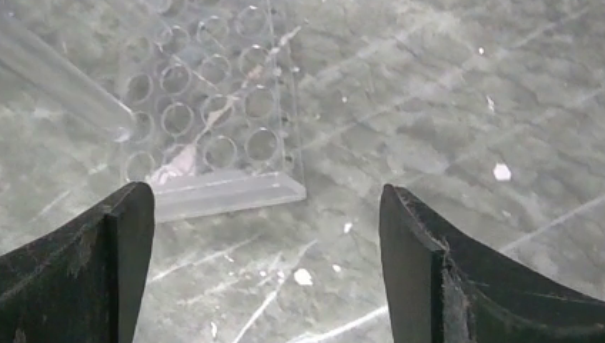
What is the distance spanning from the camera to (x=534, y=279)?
0.092 metres

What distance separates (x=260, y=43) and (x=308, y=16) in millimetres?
27

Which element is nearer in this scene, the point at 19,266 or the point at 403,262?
the point at 19,266

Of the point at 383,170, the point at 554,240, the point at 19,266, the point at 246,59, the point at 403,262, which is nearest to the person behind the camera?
the point at 19,266

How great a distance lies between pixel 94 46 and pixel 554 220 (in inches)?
9.59

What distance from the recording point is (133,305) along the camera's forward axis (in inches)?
5.62

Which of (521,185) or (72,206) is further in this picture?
(72,206)

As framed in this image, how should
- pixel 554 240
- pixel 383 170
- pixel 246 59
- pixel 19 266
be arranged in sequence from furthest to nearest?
pixel 246 59
pixel 383 170
pixel 554 240
pixel 19 266

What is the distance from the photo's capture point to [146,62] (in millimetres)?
318

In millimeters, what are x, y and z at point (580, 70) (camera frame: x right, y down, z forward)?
(115, -42, 257)

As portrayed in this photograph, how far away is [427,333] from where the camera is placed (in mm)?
101

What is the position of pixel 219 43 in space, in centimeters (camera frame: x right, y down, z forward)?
(-4.2, -6.4, 30.7)

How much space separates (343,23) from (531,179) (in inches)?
4.34

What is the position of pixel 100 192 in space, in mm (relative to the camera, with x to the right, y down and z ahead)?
(-101, 10, 310)

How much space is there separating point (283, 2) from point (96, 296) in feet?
0.716

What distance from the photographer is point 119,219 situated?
0.130m

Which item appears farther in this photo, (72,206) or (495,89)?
(72,206)

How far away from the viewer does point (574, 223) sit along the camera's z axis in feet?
0.807

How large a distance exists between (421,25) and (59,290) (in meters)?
0.223

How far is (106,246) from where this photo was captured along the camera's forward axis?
12.1 centimetres

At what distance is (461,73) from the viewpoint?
270 mm

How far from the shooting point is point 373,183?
10.69 inches

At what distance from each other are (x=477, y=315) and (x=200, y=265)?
221mm
